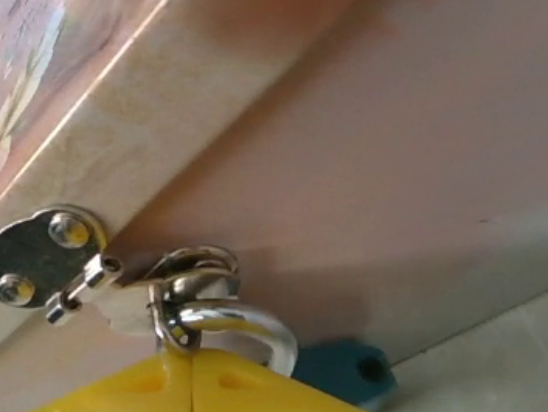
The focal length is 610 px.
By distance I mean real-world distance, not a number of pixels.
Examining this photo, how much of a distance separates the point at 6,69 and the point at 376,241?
0.074 metres

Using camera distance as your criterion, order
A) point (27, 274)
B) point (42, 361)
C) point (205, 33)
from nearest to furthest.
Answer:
point (205, 33) < point (27, 274) < point (42, 361)

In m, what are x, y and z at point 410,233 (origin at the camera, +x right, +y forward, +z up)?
(0.019, 0.090, -0.004)

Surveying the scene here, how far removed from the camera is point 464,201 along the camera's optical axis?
0.279ft

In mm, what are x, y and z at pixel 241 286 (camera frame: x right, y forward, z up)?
(-5, 93, -12)

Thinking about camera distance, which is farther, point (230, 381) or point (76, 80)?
point (230, 381)

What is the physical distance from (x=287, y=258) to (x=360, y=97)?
0.031m

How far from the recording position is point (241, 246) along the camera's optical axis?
0.085 metres

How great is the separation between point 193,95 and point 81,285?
0.032m

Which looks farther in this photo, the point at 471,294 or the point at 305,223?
the point at 471,294

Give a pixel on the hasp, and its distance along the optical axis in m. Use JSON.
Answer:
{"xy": [47, 252], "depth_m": 0.074}

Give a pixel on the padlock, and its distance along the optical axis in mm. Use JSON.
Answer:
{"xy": [340, 369], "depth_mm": 114}

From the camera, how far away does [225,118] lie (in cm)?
6.2

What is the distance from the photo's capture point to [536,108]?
0.073 meters

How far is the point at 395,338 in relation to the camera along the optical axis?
0.116m

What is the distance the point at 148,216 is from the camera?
7.6 cm

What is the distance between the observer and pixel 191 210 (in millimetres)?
77

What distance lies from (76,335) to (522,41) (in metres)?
0.076

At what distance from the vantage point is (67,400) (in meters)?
0.074
